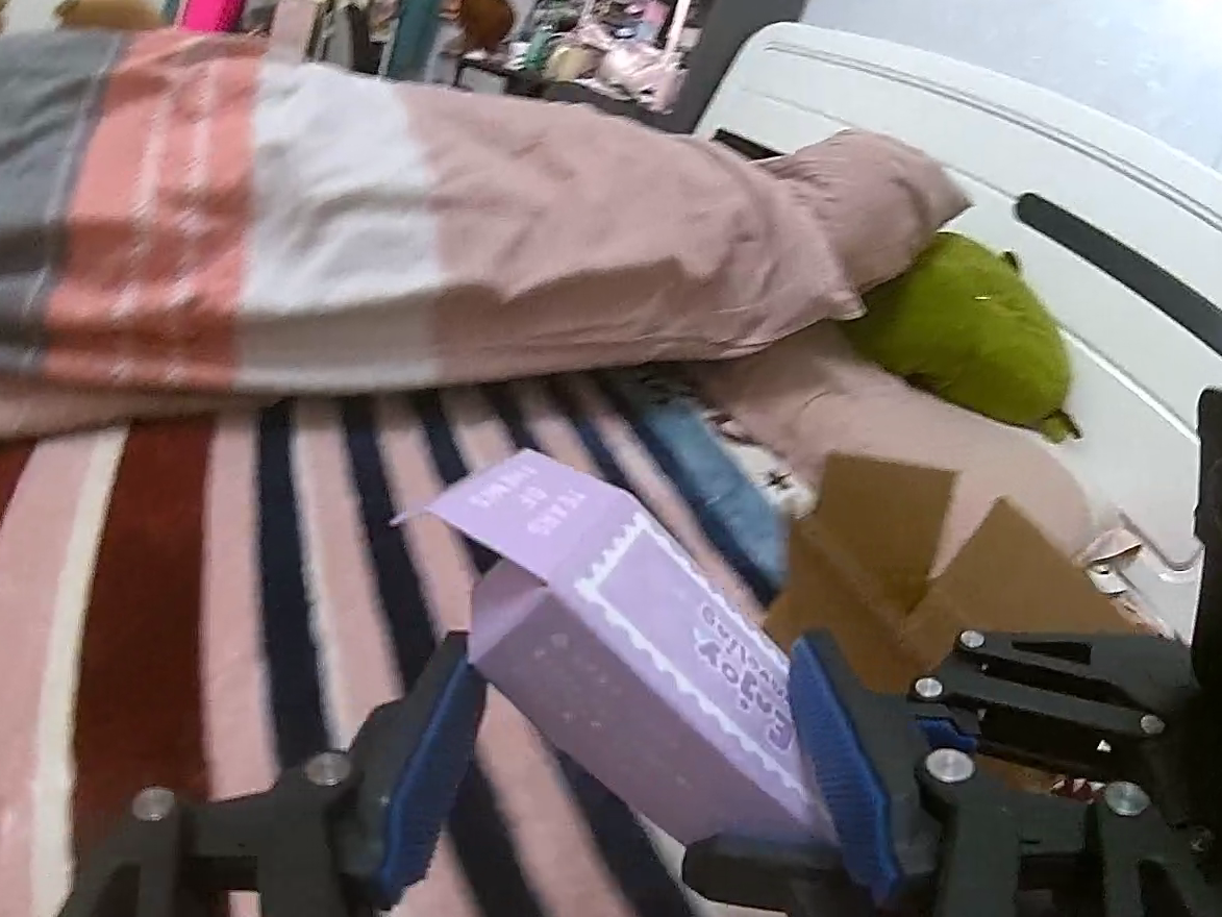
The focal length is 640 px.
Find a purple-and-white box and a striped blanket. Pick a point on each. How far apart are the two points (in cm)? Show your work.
Purple-and-white box: at (602, 634), depth ~ 9.4 cm
Striped blanket: at (163, 591), depth ~ 27.5 cm
Difference in the image plane ~ 25.8 cm
Depth difference = 27.5 - 9.4 = 18.1 cm
Distance = sqrt(difference in the image plane**2 + depth difference**2) = sqrt(25.8**2 + 18.1**2) = 31.5 cm
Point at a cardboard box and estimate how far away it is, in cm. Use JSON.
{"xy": [887, 497], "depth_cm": 31.9}
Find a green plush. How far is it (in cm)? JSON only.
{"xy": [962, 327], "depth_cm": 70.1}
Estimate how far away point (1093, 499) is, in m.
0.611
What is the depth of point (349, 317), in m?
0.432
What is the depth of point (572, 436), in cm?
56.7
